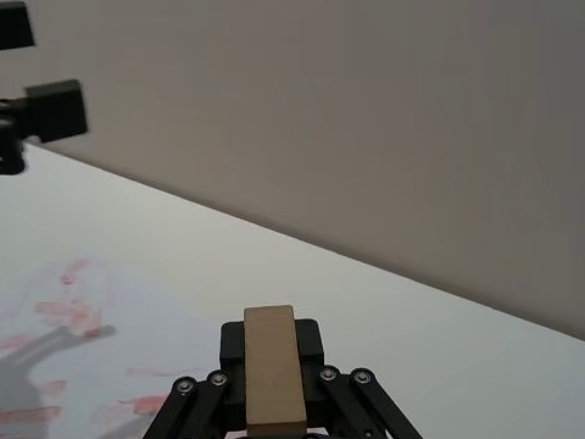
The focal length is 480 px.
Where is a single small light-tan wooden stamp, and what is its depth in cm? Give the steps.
Pixel: (273, 371)
Edge pixels: (245, 372), (300, 368)
Span in the image = sqrt((300 - 245)^2 + (372 - 368)^2) = 55 px
Real span: about 1.6 cm
Depth = focal length * real span / span in the image = 480 * 1.6 / 55 = 14.0 cm
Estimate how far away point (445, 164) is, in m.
0.350
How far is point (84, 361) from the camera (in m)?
0.322
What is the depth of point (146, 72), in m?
0.476
